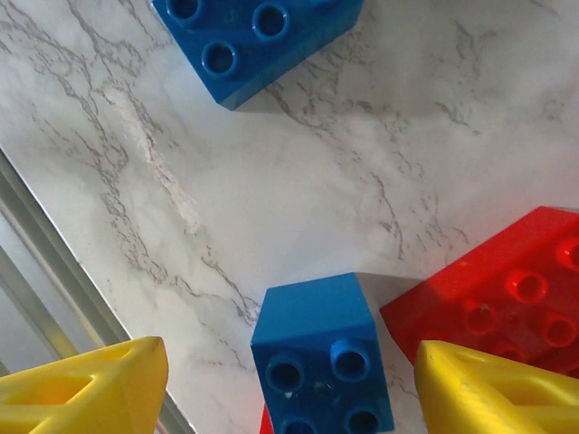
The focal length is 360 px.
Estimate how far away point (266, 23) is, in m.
0.091
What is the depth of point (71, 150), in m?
0.121
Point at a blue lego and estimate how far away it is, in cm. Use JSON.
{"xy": [314, 343], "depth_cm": 8.7}
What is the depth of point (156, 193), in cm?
12.2
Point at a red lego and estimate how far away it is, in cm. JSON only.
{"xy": [505, 302], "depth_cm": 10.1}
